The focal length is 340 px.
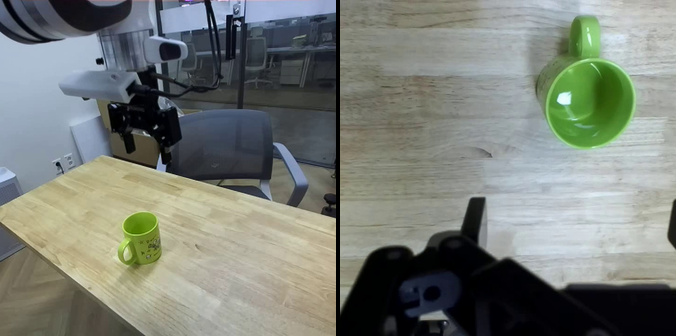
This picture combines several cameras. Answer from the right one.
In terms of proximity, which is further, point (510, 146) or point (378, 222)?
point (378, 222)

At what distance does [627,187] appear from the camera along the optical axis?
458mm

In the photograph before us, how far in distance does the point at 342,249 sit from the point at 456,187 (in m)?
0.19

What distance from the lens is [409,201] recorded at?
462mm

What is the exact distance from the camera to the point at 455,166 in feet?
1.45

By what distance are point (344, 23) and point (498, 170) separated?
0.791 ft

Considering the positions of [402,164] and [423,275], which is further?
[402,164]

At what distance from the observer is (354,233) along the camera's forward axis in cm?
48.1

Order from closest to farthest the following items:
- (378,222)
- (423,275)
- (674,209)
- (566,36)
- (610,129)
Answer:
(423,275) < (674,209) < (610,129) < (566,36) < (378,222)

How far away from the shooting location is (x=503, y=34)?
38.3 cm

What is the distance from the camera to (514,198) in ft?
1.51

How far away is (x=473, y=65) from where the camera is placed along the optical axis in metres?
0.40

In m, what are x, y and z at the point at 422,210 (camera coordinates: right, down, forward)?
(-0.116, 0.058, 0.468)

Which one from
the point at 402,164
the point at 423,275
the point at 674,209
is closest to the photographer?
the point at 423,275

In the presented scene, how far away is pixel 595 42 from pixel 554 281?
35.3 cm

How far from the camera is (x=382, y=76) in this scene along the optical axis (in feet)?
1.31

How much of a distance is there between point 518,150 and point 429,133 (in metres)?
0.11

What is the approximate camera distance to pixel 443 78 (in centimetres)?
40.0

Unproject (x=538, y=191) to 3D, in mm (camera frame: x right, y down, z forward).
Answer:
(41, 31, 458)

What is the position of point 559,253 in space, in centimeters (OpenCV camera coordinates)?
(7.5, 12.5, 49.8)

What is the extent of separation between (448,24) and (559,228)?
298mm
